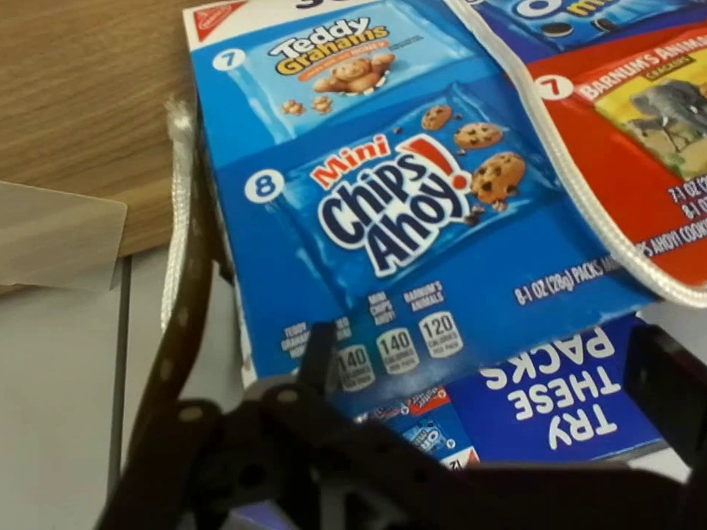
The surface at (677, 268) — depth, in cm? 14.5 centimetres
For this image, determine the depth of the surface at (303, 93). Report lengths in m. 0.222 metres
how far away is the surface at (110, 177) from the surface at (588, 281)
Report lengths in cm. 30.9 centimetres
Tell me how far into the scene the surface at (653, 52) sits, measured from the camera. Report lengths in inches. 7.9 inches
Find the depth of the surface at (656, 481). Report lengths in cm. 9.0 centimetres
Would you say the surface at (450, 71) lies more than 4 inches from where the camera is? Yes
